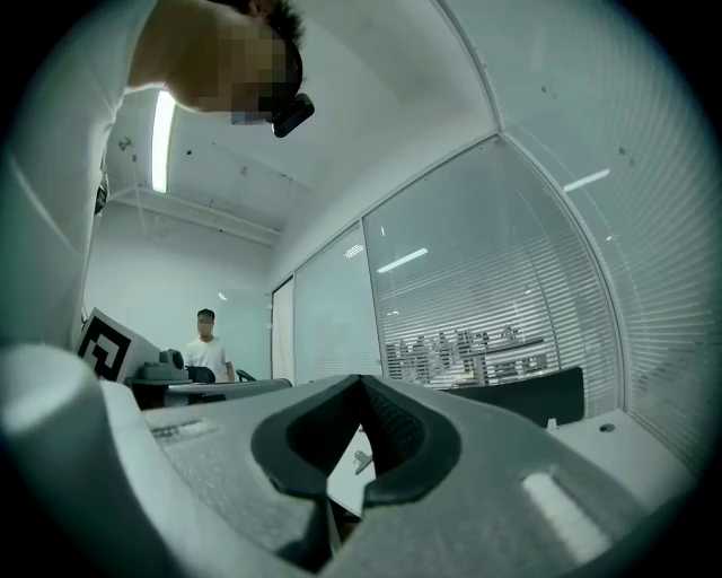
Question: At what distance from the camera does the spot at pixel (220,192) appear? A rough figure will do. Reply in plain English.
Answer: Relative to the camera, the spot at pixel (220,192) sits at a depth of 74 in.

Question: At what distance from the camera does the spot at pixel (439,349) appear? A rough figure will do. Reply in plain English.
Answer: Relative to the camera, the spot at pixel (439,349) sits at a depth of 32 in.

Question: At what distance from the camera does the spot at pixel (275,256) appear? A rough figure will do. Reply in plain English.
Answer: Relative to the camera, the spot at pixel (275,256) sits at a depth of 104 in.

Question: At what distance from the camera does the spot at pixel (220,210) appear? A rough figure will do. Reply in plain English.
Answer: Relative to the camera, the spot at pixel (220,210) sits at a depth of 83 in.

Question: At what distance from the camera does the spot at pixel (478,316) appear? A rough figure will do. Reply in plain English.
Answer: Relative to the camera, the spot at pixel (478,316) sits at a depth of 28 in.

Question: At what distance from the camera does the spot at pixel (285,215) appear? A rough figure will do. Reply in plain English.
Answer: Relative to the camera, the spot at pixel (285,215) sits at a depth of 100 in.

